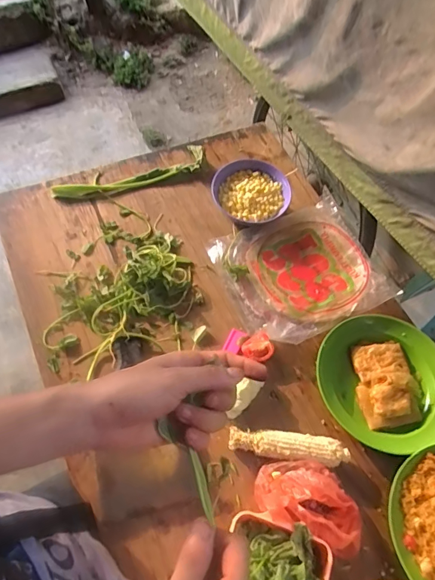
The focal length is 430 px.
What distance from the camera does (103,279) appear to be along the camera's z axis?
0.740 metres

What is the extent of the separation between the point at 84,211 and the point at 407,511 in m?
0.725

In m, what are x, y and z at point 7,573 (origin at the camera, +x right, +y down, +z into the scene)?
(-0.124, 0.167, 0.253)

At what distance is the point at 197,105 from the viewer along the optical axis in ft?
8.760

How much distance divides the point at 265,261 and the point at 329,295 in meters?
0.132

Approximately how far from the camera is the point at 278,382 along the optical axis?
688mm

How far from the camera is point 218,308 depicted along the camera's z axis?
2.429 feet

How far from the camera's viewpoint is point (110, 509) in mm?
560

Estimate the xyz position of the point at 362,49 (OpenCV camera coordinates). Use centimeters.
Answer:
(35.0, -57.9, 103.1)

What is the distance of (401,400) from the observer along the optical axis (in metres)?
0.661

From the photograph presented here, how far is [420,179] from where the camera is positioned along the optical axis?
0.993 meters

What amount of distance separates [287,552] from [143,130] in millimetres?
2175

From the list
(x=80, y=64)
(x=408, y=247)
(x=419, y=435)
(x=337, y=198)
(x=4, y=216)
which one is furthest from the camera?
(x=80, y=64)

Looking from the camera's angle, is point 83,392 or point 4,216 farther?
point 4,216

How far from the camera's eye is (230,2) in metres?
1.438

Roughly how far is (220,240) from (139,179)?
0.231 meters

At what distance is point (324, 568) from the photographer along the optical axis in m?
0.521

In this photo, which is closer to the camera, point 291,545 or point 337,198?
point 291,545

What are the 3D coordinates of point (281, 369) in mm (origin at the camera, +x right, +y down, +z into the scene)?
(105, 131, 701)

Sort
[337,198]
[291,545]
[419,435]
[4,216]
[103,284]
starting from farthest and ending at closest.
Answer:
[337,198]
[4,216]
[103,284]
[419,435]
[291,545]

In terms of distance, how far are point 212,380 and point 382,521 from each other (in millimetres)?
430

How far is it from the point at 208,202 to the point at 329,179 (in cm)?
84.2

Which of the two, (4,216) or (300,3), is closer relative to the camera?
(4,216)
